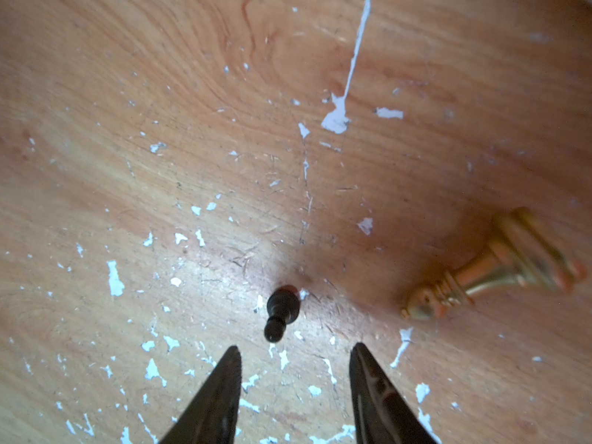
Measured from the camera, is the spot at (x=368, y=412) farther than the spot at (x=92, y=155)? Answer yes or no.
No.
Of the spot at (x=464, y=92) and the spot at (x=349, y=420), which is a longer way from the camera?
The spot at (x=349, y=420).
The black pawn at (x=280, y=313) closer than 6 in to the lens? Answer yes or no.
Yes.
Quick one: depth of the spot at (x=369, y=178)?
About 4.1 in.
